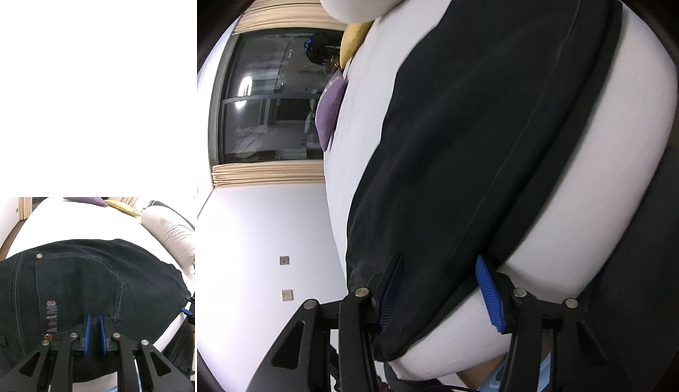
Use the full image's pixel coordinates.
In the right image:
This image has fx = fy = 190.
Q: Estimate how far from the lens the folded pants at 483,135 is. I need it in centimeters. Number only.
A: 11.5
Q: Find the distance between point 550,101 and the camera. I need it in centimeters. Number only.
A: 7.6
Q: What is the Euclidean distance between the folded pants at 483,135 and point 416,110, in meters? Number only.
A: 0.094
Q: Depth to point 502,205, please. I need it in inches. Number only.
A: 4.1
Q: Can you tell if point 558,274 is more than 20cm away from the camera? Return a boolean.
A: false
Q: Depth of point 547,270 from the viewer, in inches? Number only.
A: 3.4
